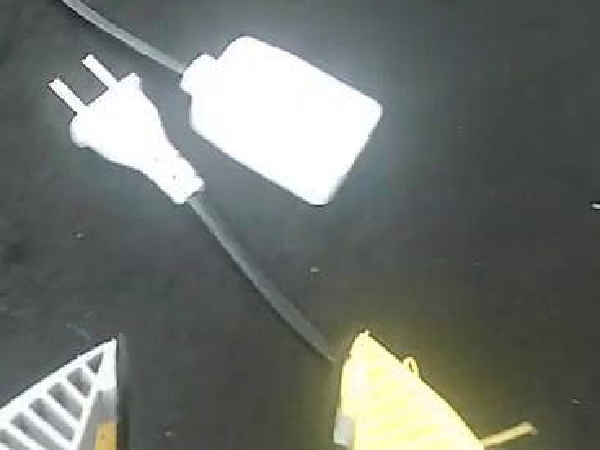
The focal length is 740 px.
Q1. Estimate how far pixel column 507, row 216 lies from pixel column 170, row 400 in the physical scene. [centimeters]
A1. Around 11.9 cm.

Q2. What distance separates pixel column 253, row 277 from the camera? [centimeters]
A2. 21.4 cm.

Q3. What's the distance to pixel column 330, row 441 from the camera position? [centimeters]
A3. Roughly 20.4 cm.

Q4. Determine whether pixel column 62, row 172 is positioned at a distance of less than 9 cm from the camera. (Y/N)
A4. N

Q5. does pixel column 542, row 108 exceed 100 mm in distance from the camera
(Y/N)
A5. Y

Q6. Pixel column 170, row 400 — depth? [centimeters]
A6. I'd estimate 19.8 cm.

